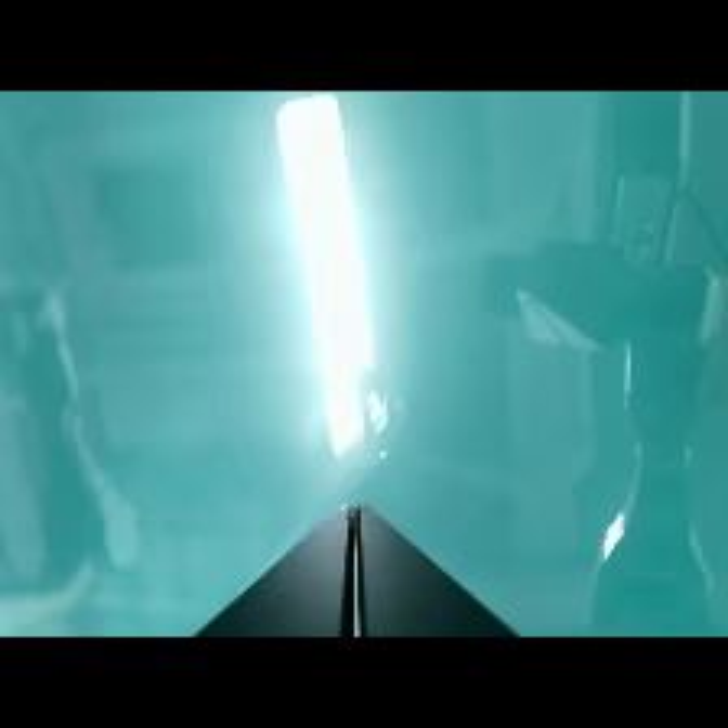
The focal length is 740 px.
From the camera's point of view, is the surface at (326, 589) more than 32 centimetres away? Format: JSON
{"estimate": false}
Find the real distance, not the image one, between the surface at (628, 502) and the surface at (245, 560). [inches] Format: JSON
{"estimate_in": 7.3}
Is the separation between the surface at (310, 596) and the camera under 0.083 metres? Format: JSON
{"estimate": false}
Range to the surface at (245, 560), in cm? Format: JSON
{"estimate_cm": 38.2}
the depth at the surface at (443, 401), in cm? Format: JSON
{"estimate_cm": 31.9}
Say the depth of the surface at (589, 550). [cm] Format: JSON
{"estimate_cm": 32.1}
